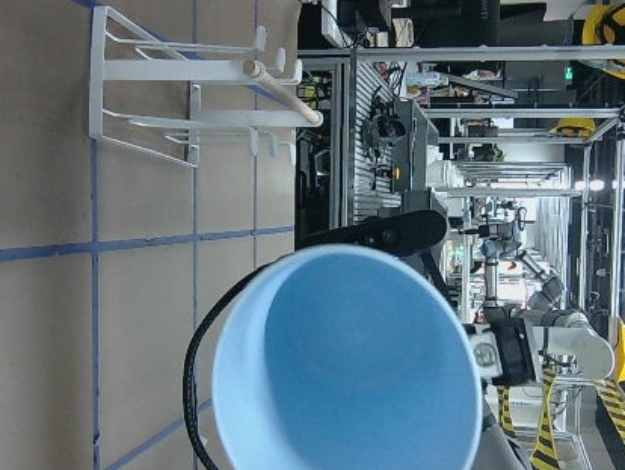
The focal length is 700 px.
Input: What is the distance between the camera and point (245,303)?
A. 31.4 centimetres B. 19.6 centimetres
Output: B
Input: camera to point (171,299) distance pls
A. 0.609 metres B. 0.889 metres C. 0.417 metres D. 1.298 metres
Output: B
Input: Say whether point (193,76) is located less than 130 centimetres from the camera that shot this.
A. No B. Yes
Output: B
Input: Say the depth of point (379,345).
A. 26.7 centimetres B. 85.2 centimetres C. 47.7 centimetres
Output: A
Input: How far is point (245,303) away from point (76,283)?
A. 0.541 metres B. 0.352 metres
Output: A
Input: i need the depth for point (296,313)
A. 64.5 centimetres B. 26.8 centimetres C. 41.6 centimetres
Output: B
